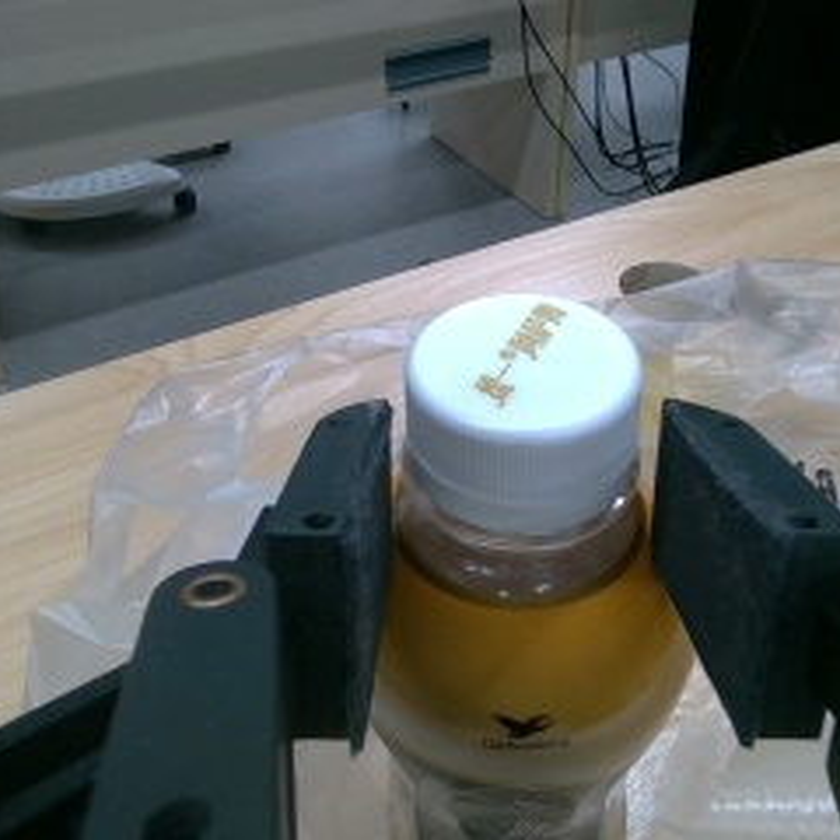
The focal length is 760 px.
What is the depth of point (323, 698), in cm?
7.7
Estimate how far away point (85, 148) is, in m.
1.202
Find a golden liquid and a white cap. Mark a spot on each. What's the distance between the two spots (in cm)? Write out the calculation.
Golden liquid: pixel (530, 691), depth ≈ 8.8 cm
White cap: pixel (523, 365), depth ≈ 8.1 cm
Gap across the image ≈ 3.7 cm
Depth gap = 8.8 − 8.1 = 0.7 cm
Total distance = √(gap across the image² + depth gap²) = √(3.7² + 0.7²) = 3.8 cm
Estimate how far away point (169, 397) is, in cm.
20.9
